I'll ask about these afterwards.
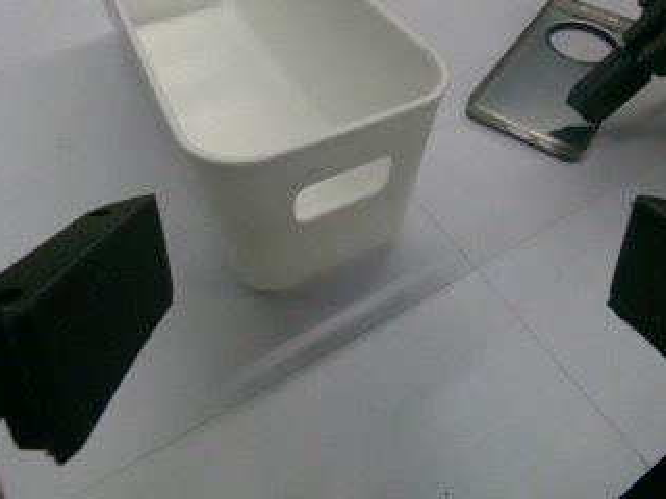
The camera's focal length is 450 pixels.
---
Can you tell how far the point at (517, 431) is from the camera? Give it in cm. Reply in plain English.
Along the camera's viewing axis, the point at (517, 431) is 18.0 cm out.
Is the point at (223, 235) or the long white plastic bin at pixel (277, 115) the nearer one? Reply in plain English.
Looking at the point at (223, 235) and the long white plastic bin at pixel (277, 115), what sits nearer the lens is the point at (223, 235).
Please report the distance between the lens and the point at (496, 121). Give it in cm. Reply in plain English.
The distance from the camera to the point at (496, 121) is 28.3 cm.
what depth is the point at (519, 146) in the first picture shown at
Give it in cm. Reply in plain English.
The point at (519, 146) in the first picture shown sits 27.2 cm from the camera.
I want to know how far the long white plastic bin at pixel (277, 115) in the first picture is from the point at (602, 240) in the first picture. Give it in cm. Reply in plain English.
The distance from the long white plastic bin at pixel (277, 115) in the first picture to the point at (602, 240) in the first picture is 20.2 cm.
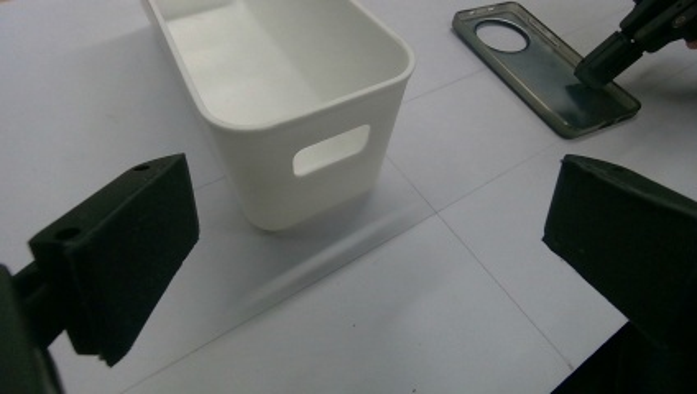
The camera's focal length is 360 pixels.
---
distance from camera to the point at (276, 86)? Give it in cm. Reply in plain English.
The point at (276, 86) sits 28.5 cm from the camera.
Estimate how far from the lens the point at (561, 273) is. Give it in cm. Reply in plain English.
The point at (561, 273) sits 20.9 cm from the camera.
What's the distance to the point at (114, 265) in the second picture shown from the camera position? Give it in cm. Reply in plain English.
The distance between the camera and the point at (114, 265) in the second picture shown comes out to 6.2 cm.
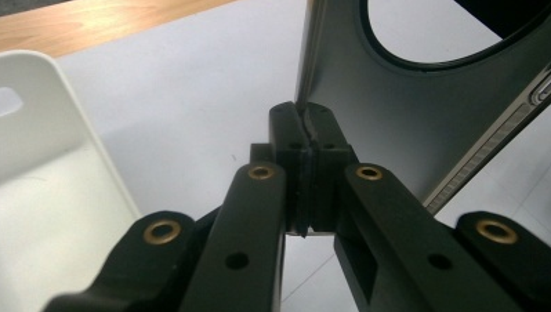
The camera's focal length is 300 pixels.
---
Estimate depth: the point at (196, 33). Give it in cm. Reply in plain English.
The scene depth at the point at (196, 33) is 33.5 cm.
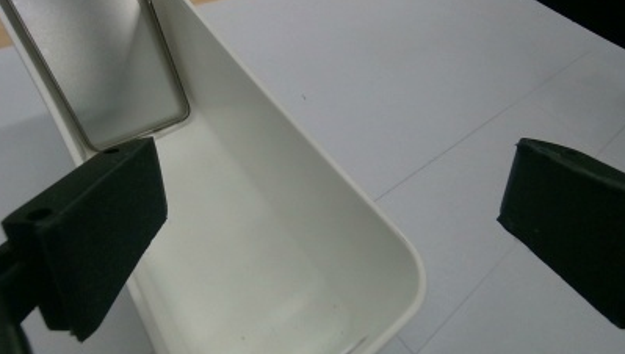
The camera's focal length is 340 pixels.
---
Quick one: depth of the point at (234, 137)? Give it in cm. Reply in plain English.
The point at (234, 137) is at a depth of 24.4 cm.
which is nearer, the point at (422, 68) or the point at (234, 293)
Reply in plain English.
Of the point at (422, 68) and the point at (234, 293), the lower depth value goes to the point at (234, 293).
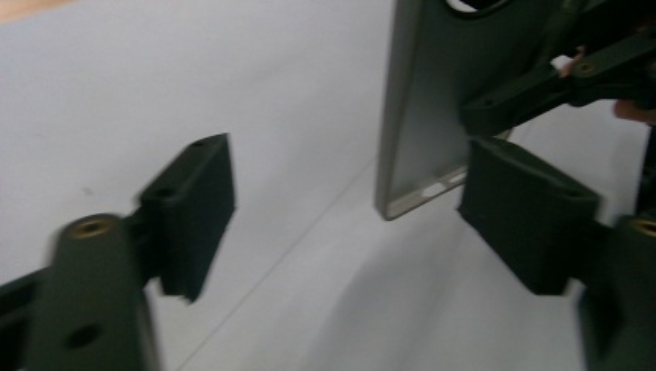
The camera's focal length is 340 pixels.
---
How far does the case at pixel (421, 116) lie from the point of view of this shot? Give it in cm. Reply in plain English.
Along the camera's viewing axis, the case at pixel (421, 116) is 14.4 cm out.
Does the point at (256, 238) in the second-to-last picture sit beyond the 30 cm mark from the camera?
no
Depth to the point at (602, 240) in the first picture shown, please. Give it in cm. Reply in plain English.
The point at (602, 240) in the first picture shown is at a depth of 23.3 cm.
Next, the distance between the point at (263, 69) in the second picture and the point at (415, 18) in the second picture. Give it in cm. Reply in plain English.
The estimated distance from the point at (415, 18) in the second picture to the point at (263, 69) in the second picture is 16.4 cm.
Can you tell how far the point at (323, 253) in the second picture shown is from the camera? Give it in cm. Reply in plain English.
The point at (323, 253) in the second picture shown appears at a camera distance of 20.8 cm.
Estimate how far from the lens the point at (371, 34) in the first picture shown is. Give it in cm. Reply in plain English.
The point at (371, 34) in the first picture shown has a depth from the camera of 19.7 cm.
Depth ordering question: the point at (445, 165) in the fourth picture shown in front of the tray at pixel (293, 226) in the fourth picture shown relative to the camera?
no
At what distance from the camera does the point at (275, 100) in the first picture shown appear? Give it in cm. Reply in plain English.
The point at (275, 100) in the first picture shown has a depth from the camera of 29.2 cm.
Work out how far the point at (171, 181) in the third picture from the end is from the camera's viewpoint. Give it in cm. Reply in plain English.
The point at (171, 181) in the third picture from the end has a depth from the camera of 25.2 cm.
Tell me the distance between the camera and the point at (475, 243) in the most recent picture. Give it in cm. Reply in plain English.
The point at (475, 243) in the most recent picture sits 24.3 cm from the camera.
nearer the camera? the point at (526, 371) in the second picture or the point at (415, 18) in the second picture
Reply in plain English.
Depth-wise, of the point at (526, 371) in the second picture and the point at (415, 18) in the second picture, the nearer is the point at (526, 371) in the second picture.
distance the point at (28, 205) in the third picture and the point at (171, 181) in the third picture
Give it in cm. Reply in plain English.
Measured in 3D, the distance from the point at (28, 205) in the third picture to the point at (171, 181) in the third picture is 10.1 cm.
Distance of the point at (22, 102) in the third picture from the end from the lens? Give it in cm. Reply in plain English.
By my estimate, the point at (22, 102) in the third picture from the end is 19.3 cm from the camera.
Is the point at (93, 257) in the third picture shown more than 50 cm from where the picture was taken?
no
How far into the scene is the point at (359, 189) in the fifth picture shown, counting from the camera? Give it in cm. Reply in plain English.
The point at (359, 189) in the fifth picture shown sits 24.9 cm from the camera.
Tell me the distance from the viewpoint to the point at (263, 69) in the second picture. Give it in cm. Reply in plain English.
The point at (263, 69) in the second picture lies at roughly 29.5 cm from the camera.
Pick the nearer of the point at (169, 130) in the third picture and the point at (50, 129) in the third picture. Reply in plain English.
Checking the point at (169, 130) in the third picture against the point at (50, 129) in the third picture, the one with less depth is the point at (50, 129) in the third picture.
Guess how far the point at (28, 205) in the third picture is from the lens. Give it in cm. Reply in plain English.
Along the camera's viewing axis, the point at (28, 205) in the third picture is 22.0 cm out.
